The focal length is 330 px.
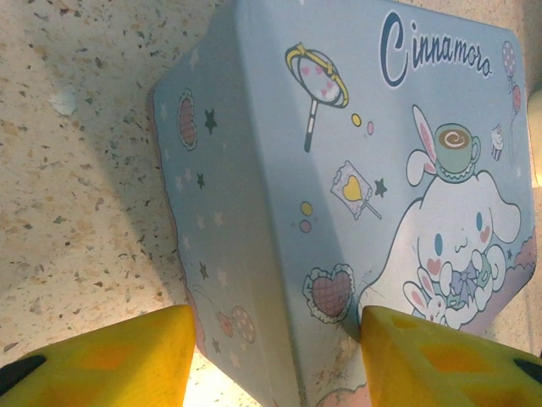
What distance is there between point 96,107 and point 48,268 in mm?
59

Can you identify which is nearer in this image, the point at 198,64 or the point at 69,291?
the point at 198,64

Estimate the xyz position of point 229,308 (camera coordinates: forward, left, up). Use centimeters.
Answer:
(10.4, 1.3, -3.3)

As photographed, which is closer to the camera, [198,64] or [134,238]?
[198,64]

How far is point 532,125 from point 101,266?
0.474 m

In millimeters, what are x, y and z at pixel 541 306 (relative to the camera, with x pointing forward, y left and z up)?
(408, -339, -129)

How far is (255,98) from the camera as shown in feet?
0.236

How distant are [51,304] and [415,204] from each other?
128 millimetres

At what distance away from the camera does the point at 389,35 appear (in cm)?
10.0

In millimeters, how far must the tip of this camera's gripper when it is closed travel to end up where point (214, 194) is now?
41

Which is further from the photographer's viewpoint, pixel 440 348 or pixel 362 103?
pixel 362 103

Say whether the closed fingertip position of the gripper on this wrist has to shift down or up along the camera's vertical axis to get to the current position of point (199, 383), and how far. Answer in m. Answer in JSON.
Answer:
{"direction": "down", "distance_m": 0.044}

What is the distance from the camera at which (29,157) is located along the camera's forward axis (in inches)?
4.25

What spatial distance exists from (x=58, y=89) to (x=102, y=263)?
0.207 feet

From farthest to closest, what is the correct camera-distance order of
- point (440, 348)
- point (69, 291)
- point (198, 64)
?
point (69, 291)
point (198, 64)
point (440, 348)

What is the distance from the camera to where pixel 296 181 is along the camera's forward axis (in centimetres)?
7.9

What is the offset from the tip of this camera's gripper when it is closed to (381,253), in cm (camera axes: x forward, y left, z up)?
(0.5, -3.2, 1.9)

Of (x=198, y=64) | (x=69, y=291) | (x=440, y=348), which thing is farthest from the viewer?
(x=69, y=291)

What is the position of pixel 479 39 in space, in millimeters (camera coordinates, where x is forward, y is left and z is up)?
(138, -88, 69)

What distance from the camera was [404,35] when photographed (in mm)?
105

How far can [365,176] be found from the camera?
0.310 ft

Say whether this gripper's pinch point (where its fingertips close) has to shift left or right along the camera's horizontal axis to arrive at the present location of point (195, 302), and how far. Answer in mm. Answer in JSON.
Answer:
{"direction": "left", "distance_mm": 32}

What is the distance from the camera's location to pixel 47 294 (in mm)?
111

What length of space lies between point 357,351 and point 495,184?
10.9 centimetres

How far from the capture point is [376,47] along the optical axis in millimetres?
96

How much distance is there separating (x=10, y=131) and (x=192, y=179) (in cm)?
6.1

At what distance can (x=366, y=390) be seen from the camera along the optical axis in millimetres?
93
